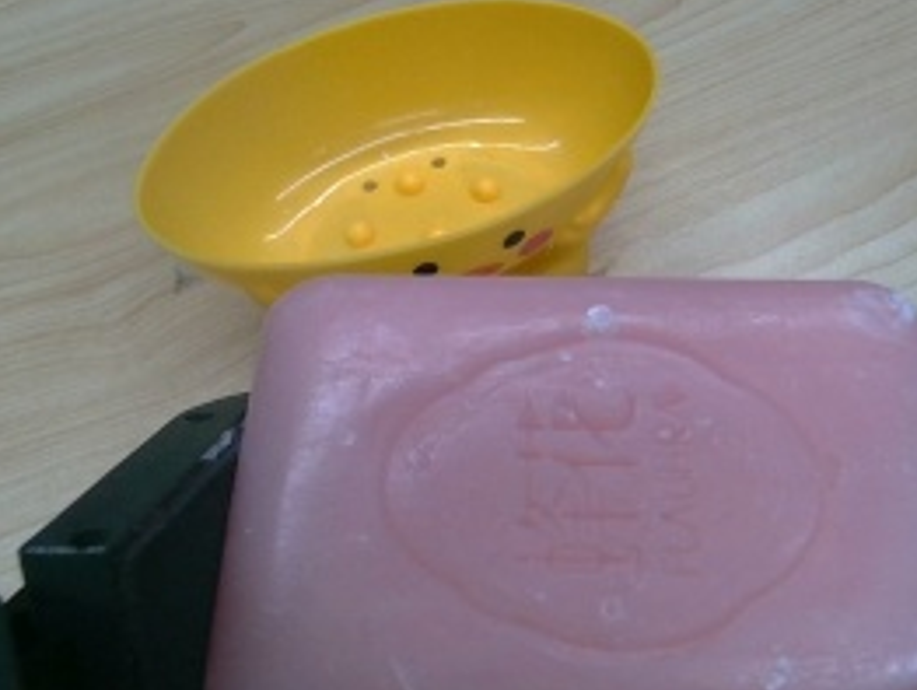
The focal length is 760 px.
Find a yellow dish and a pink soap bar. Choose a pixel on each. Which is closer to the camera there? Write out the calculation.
Yellow dish: pixel (411, 148), depth ≈ 21.4 cm
Pink soap bar: pixel (600, 562), depth ≈ 7.3 cm
Depths: 7.3 < 21.4
Closer to the camera: pink soap bar
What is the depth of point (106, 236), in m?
0.23
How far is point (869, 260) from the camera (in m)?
0.23
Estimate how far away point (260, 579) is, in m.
0.07
